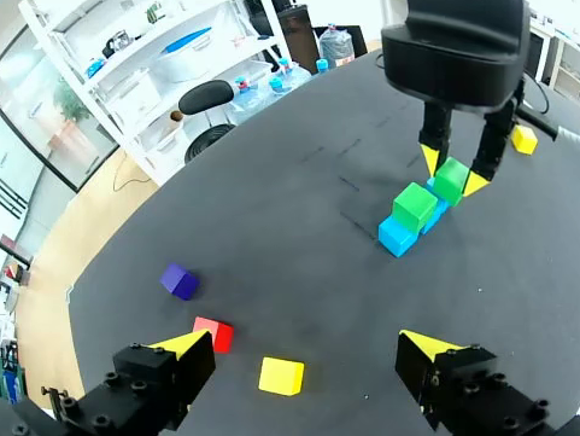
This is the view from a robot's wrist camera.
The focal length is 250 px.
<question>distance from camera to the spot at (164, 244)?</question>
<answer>Looks like 0.342 m.</answer>
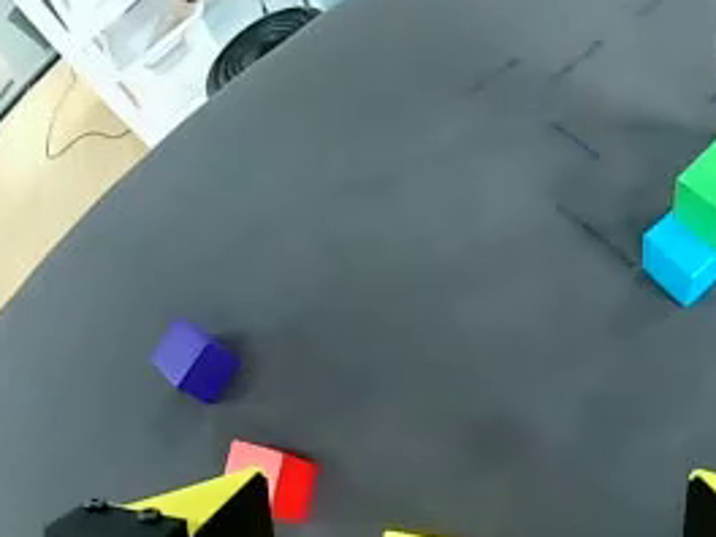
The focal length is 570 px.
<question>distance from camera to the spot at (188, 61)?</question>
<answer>Looks like 1.437 m.</answer>
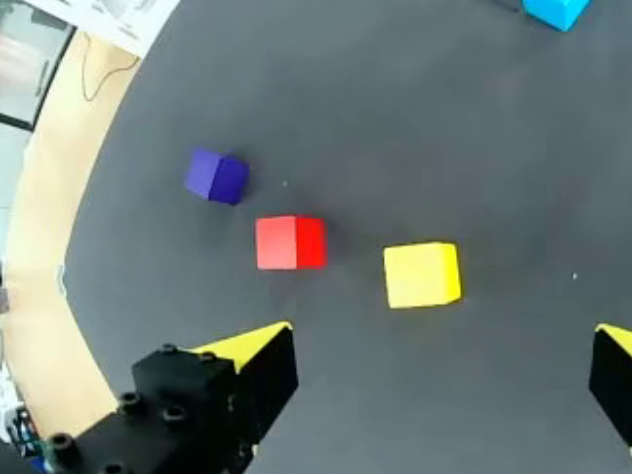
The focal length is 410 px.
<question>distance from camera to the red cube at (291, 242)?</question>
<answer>Looks like 0.233 m.</answer>
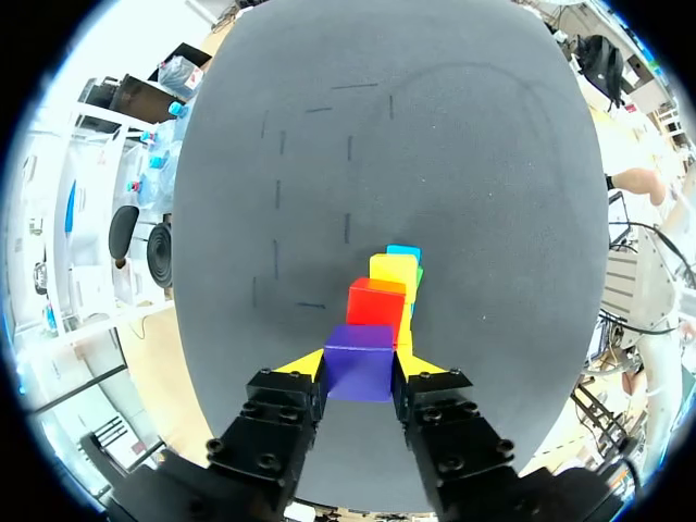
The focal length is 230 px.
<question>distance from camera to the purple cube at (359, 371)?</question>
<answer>Looks like 0.094 m.</answer>
